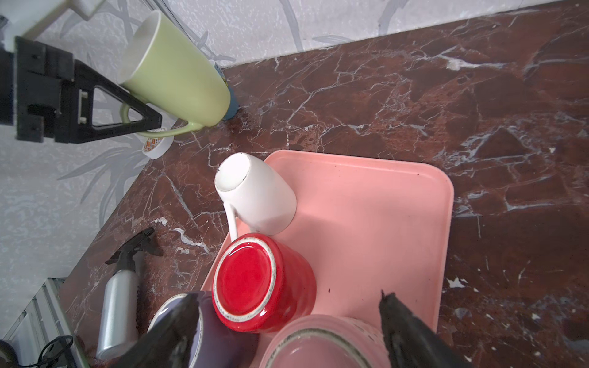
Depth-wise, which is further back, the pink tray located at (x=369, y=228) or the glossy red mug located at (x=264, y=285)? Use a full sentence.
In terms of distance to the camera, between the pink tray located at (x=369, y=228) and the glossy red mug located at (x=264, y=285) the larger belongs to the pink tray.
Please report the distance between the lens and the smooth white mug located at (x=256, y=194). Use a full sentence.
The smooth white mug located at (x=256, y=194) lies at roughly 9.6 in from the camera.
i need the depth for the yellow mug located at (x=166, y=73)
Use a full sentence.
From the lens, the yellow mug located at (x=166, y=73) is about 8.2 in away.
